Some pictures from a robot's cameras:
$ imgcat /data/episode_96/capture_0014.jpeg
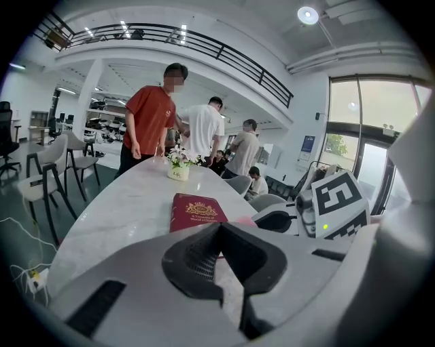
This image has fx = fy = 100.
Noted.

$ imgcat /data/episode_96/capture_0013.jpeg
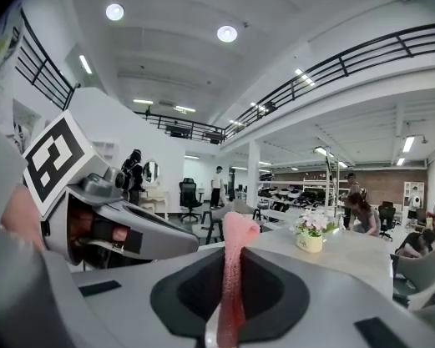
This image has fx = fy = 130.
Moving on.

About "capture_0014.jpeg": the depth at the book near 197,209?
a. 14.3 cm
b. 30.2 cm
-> b
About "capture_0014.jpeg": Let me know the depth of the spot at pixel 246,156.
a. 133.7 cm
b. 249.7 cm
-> a
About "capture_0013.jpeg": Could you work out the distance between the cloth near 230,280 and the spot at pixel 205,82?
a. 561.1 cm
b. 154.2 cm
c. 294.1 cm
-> a
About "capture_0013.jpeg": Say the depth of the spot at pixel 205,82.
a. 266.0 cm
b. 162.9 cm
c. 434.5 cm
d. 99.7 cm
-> c
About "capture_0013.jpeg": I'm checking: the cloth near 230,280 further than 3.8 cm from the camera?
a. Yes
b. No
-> a
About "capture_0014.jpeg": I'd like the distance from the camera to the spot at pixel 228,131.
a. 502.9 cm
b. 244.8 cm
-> a
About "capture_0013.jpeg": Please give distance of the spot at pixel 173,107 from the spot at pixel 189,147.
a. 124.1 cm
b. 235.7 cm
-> b
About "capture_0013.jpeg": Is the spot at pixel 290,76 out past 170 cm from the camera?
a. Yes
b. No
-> a
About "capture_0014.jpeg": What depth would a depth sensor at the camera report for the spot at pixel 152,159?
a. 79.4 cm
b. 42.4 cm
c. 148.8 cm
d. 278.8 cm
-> a
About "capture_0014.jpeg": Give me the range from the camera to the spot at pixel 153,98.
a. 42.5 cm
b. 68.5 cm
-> b
